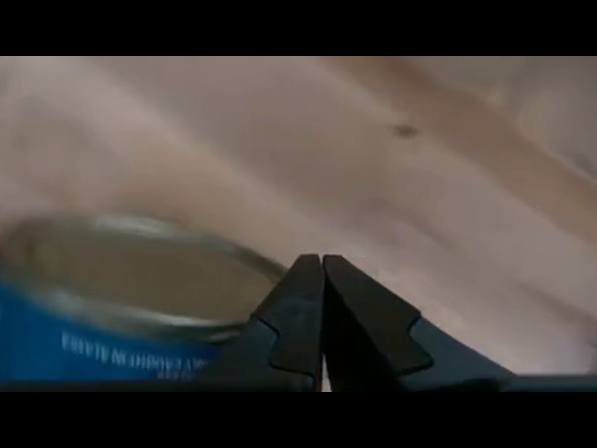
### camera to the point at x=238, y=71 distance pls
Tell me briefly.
Roughly 153 mm from the viewpoint.

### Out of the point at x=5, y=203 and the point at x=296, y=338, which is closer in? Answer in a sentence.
The point at x=296, y=338 is the nearer one.

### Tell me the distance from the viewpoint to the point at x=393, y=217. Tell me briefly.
166 mm, roughly.

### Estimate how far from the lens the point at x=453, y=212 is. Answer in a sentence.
The camera is 166 mm from the point at x=453, y=212.

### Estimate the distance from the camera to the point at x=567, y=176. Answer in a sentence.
The point at x=567, y=176 sits about 164 mm away.

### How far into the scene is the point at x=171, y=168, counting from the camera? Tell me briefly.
About 160 mm from the camera.

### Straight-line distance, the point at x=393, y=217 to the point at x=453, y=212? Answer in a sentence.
It's about 20 mm.

